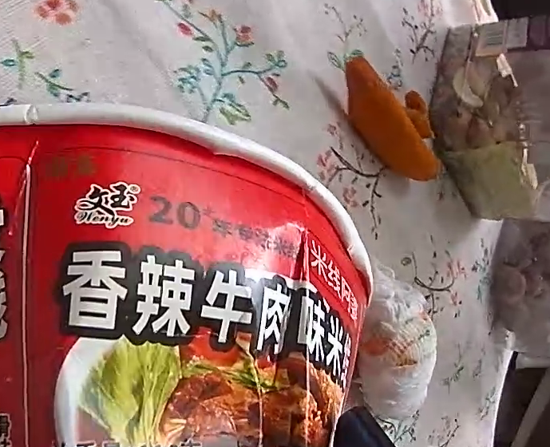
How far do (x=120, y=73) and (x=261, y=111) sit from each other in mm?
51

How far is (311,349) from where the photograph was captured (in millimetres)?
104

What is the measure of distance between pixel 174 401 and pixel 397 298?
0.401 ft

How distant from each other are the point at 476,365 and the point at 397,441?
0.100 metres

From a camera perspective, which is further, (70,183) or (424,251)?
(424,251)

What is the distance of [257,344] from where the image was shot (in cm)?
9.4

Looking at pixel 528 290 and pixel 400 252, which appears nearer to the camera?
pixel 400 252

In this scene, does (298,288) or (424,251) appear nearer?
(298,288)

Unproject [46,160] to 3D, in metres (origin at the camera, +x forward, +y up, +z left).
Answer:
(0.079, 0.012, 0.039)

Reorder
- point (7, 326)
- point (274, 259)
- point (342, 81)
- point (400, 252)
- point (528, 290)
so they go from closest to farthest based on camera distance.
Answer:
point (7, 326) < point (274, 259) < point (342, 81) < point (400, 252) < point (528, 290)

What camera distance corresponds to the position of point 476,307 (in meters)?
0.298

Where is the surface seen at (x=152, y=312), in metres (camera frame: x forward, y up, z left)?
(0.082, -0.015, 0.021)

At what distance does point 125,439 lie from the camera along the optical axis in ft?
0.250

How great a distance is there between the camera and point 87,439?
7.3cm

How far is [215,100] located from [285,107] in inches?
1.18

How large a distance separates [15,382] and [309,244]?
67 mm

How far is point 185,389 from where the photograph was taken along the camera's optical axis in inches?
3.30

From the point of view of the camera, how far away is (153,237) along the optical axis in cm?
8.4

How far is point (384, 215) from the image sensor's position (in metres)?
0.211

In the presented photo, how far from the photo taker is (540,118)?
0.698ft

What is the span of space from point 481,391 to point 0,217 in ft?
1.113

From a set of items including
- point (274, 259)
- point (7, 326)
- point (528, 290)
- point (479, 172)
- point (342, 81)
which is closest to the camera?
point (7, 326)

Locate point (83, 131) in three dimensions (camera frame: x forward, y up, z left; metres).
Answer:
(0.082, 0.017, 0.033)
